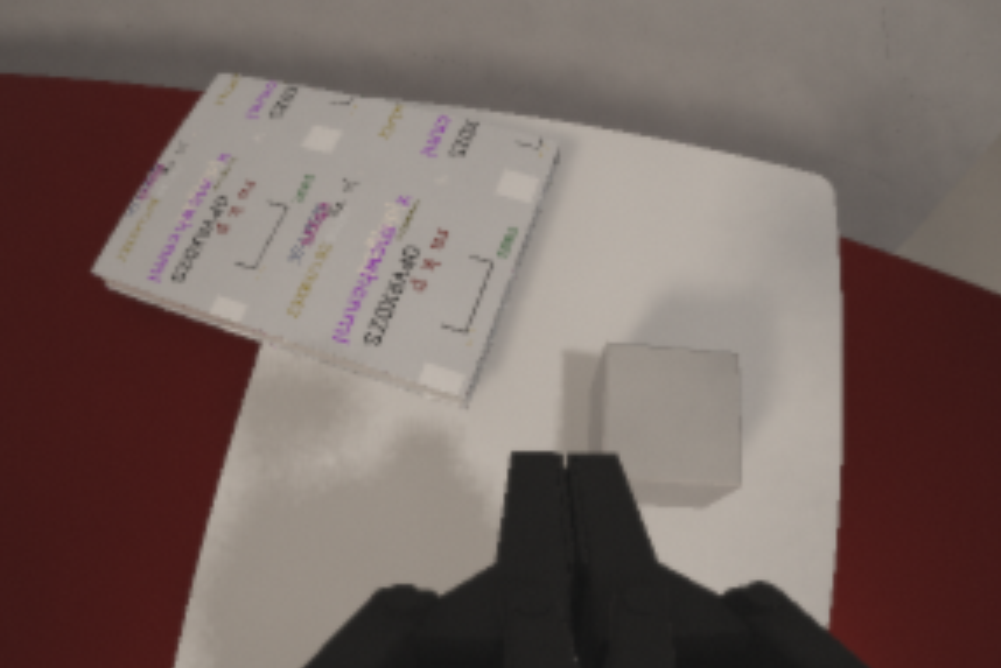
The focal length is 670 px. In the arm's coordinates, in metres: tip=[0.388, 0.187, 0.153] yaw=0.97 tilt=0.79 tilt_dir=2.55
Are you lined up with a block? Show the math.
Block: at (670, 421)
Where the gripper would land if lowered vertically: (530, 561)
Gap right in the image ≈ 0.044 m
Gap up in the image ≈ 0.042 m
Image right, in the arm's axes = (cos(yaw), sin(yaw)) = (cos(0.97), sin(0.97)) = (0.565, 0.825)
Image up, in the arm's axes = (-sin(yaw), cos(yaw)) = (-0.825, 0.565)
Move = gap right × image right + gap up × image up = 0.044 × (0.565, 0.825) + 0.042 × (-0.825, 0.565) = (-0.010, 0.060) m
Target = tip + move = (0.388, 0.187) + (-0.010, 0.060) = (0.378, 0.247) m
Length of the move = √((-0.010)² + 0.060²) = 0.061 m
Lined up (within 0.02 m)? 0.061 ≥ 0.02, so no
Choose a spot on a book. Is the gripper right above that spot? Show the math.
Book: at (337, 229)
Where the gripper would land if lowered vertically: (530, 561)
Gap right in the image ≈ -0.086 m
Gap up in the image ≈ 0.134 m
Image right, in the arm's axes = (cos(yaw), sin(yaw)) = (cos(0.97), sin(0.97)) = (0.565, 0.825)
Image up, in the arm's axes = (-sin(yaw), cos(yaw)) = (-0.825, 0.565)
Move = gap right × image right + gap up × image up = -0.086 × (0.565, 0.825) + 0.134 × (-0.825, 0.565) = (-0.159, 0.005) m
Target = tip + move = (0.388, 0.187) + (-0.159, 0.005) = (0.229, 0.192) m
Length of the move = √((-0.159)² + 0.005²) = 0.159 m
Lined up (within 0.02 m)? 0.159 ≥ 0.02, so no
